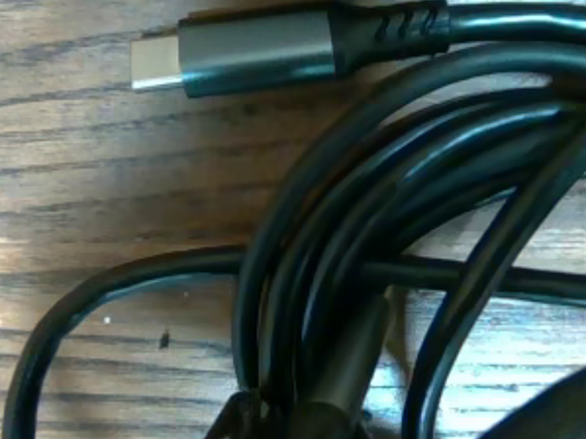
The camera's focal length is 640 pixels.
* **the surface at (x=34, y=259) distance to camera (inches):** 4
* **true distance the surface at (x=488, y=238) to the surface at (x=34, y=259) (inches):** 3
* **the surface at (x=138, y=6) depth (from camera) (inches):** 4
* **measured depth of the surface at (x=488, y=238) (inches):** 3
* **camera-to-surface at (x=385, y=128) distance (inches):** 4
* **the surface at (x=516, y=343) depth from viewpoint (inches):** 4
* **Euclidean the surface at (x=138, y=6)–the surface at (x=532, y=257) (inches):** 3
